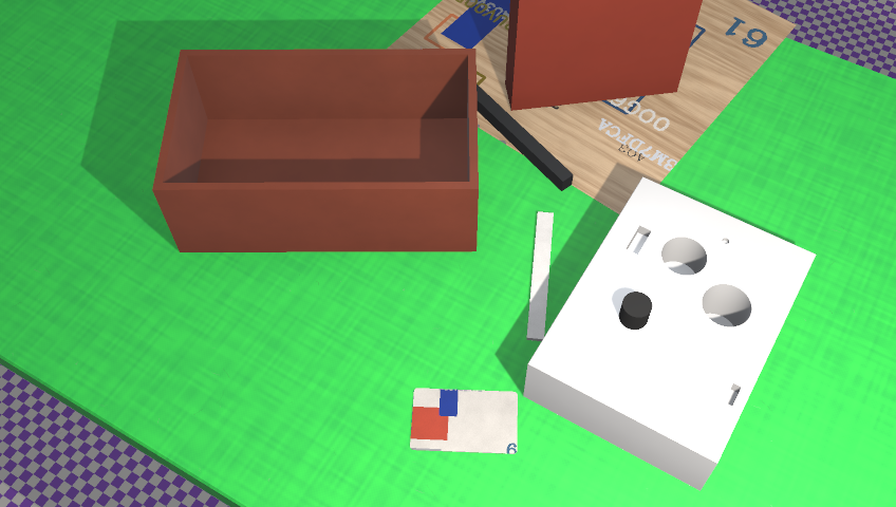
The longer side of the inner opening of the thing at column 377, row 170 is 25.4 centimeters.
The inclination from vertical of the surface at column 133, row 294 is 90 degrees.
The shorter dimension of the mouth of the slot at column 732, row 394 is 0.7 centimeters.
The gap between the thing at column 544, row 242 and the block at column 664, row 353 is 0.9 centimeters.
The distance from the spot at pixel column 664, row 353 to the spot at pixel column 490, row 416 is 14.9 centimeters.
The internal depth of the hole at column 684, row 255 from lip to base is 3.8 centimeters.
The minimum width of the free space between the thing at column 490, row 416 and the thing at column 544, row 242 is 5.0 centimeters.
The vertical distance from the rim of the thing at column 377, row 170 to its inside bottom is 8.9 centimeters.
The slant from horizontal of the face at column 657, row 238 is 0 degrees.
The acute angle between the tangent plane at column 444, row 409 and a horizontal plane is 0 degrees.
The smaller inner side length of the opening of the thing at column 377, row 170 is 14.3 centimeters.
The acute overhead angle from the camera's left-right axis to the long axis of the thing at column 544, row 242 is 83 degrees.
